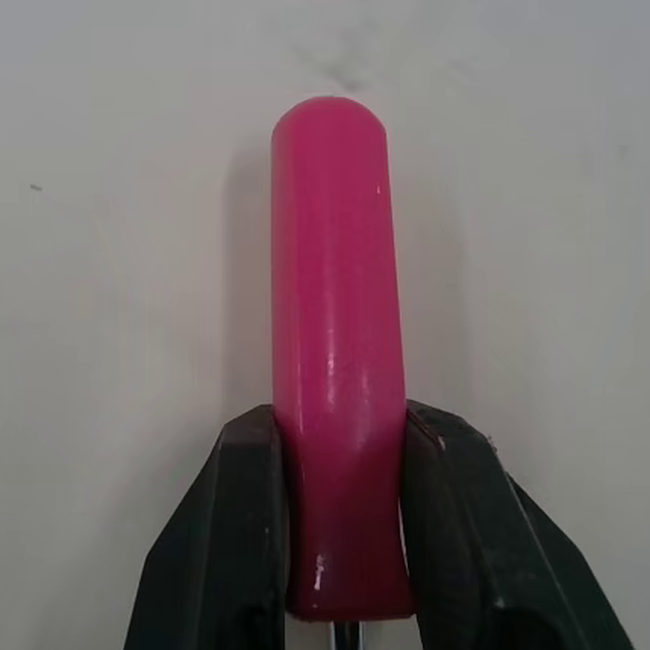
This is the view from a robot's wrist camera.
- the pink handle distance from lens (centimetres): 8.7
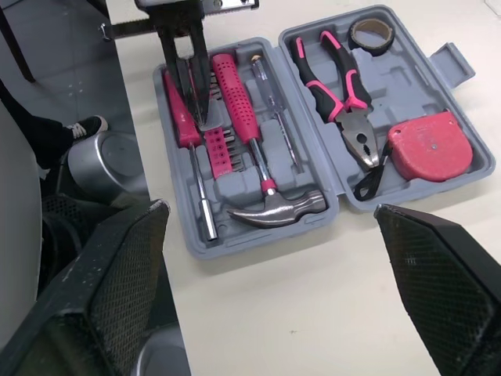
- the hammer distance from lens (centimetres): 23.6
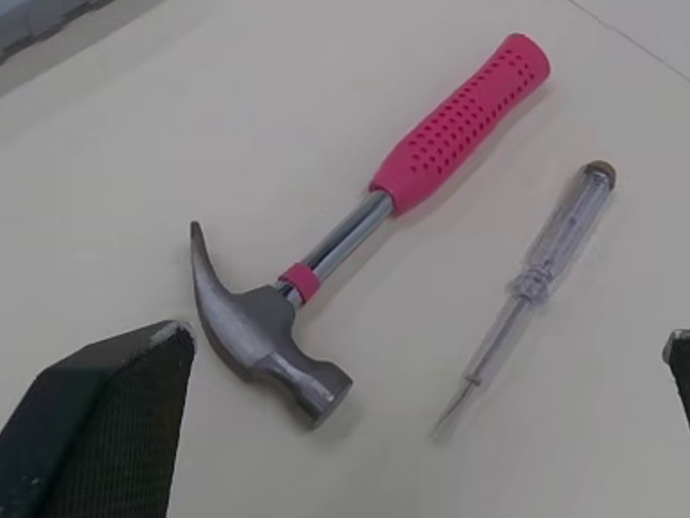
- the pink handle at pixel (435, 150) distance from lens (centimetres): 25.2
